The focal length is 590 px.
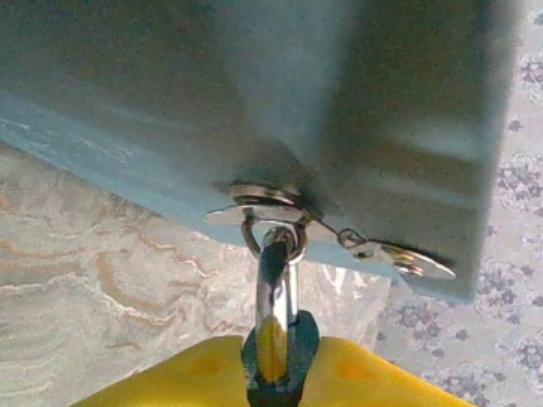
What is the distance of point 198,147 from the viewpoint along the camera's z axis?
8.7cm

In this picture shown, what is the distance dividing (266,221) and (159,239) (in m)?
0.078

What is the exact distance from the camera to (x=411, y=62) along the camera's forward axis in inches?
2.10

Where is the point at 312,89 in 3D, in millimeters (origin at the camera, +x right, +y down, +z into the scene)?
(4, -12, 63)

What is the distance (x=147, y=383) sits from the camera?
76mm

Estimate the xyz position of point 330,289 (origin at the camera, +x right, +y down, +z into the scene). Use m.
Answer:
(0.037, 0.054, 0.380)

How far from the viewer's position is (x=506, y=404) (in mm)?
636

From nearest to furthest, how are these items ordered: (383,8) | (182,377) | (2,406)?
(383,8) → (182,377) → (2,406)

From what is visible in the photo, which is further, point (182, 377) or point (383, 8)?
point (182, 377)

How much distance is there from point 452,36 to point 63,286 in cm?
11.4

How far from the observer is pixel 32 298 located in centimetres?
12.9

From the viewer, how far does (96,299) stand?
151 millimetres

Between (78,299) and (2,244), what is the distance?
0.032 m

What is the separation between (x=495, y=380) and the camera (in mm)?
640

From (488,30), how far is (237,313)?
0.678 ft

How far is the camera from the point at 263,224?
0.333ft

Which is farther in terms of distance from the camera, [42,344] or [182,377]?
[42,344]

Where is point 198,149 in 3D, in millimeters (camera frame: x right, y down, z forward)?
(-11, -8, 88)

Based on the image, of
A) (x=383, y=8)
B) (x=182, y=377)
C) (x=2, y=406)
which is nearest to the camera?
(x=383, y=8)

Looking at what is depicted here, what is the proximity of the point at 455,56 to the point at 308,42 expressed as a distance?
0.013m

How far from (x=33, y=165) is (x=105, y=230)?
3.3cm

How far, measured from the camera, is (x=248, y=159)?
87 mm
